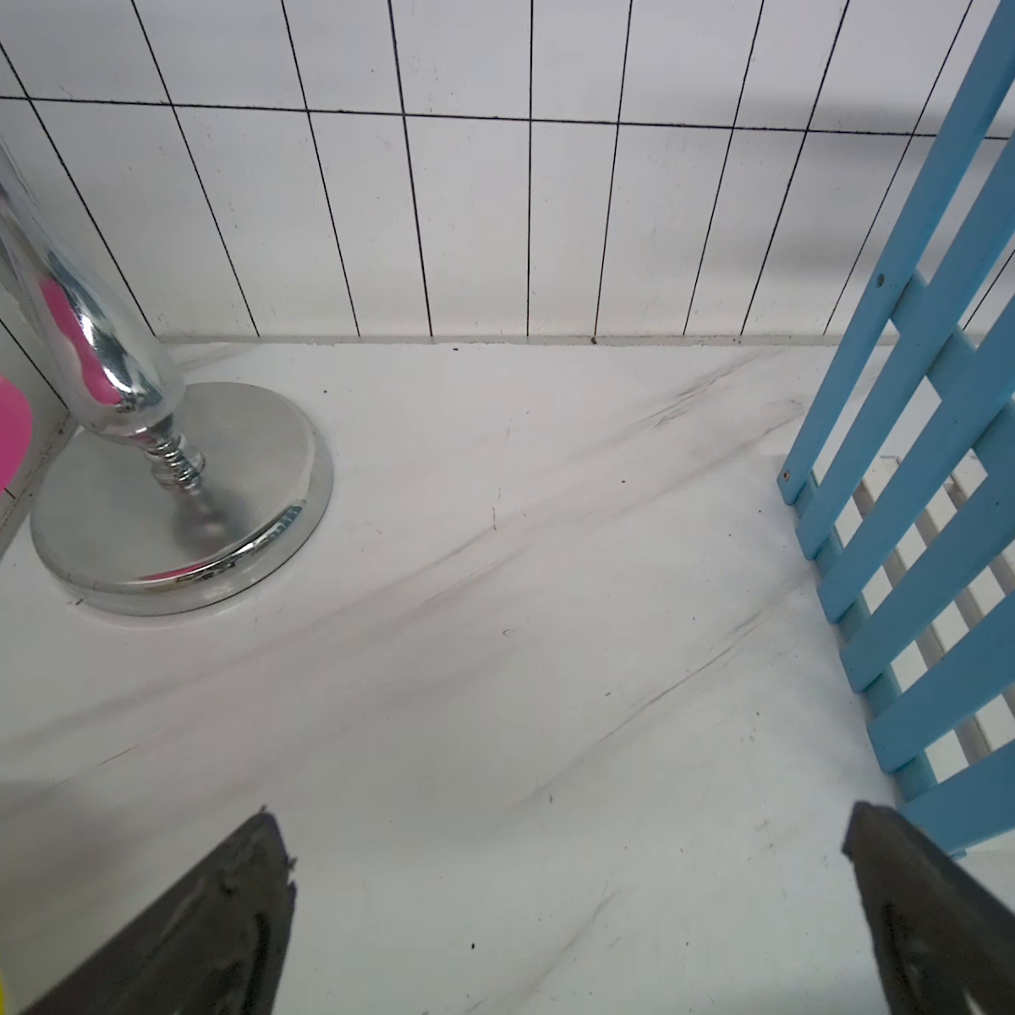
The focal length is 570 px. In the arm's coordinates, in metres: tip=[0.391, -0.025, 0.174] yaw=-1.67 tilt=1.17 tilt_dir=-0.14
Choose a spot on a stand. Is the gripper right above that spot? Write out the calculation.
Stand: pixel (244, 492)
Spot straight below the gripper: (520, 939)
Error right in the image ≈ -0.158 m
Error up in the image ≈ 0.183 m
Image right, in the arm's axes = (cos(yaw), sin(yaw)) = (cos(-1.67), sin(-1.67)) = (-0.099, -0.995)
Image up, in the arm's axes = (-sin(yaw), cos(yaw)) = (0.995, -0.099)
Move = error right × image right + error up × image up = -0.158 × (-0.099, -0.995) + 0.183 × (0.995, -0.099) = (0.198, 0.139) m
Target = tip + move = (0.391, -0.025) + (0.198, 0.139) = (0.589, 0.114) m
Length of the move = √(0.198² + 0.139²) = 0.242 m
Lined up (within 0.02 m)? 0.242 ≥ 0.02, so no
